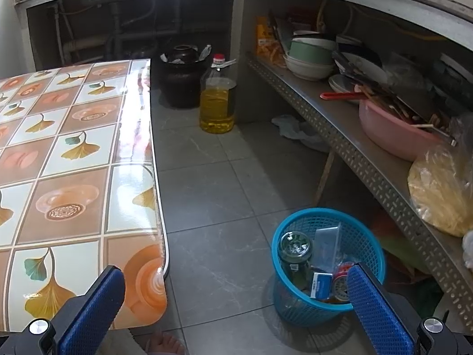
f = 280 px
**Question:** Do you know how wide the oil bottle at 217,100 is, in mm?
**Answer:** 145 mm

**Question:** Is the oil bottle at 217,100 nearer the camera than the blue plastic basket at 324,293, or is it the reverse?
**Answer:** the blue plastic basket

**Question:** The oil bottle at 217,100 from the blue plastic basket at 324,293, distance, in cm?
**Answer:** 92.3 cm

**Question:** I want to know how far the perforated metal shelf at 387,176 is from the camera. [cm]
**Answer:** 49.3 cm

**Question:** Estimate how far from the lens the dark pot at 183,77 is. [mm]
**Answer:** 1221 mm

